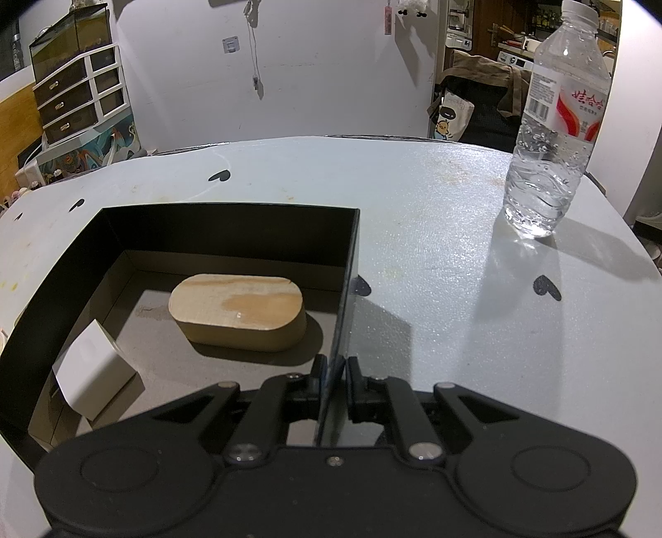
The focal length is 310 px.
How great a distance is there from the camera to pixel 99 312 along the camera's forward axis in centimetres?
18.1

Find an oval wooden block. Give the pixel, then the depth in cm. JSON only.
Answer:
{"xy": [238, 310], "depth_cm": 16.3}

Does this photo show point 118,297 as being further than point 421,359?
Yes

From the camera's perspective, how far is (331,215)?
6.12 inches

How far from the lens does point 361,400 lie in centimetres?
8.4

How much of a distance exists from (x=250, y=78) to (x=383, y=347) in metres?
0.994

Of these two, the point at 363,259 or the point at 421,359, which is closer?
the point at 421,359

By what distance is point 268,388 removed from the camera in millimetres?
81

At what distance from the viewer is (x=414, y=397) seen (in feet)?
0.252

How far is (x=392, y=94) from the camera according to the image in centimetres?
82.9

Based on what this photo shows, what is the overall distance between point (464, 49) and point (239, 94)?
233.2 centimetres

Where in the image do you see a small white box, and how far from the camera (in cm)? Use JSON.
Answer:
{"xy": [97, 368], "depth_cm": 13.2}

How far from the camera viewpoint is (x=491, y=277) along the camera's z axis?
0.208 metres

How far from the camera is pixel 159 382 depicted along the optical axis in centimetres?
15.7

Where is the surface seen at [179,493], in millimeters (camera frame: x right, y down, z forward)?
(-27, 36, 39)

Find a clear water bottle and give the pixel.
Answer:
[550, 137]

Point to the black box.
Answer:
(349, 265)

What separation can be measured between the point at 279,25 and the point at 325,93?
0.282 meters

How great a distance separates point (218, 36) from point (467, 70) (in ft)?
2.531

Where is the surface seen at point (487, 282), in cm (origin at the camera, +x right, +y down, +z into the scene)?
(10.8, -0.3, 20.5)

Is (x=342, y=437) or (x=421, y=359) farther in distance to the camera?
(x=421, y=359)
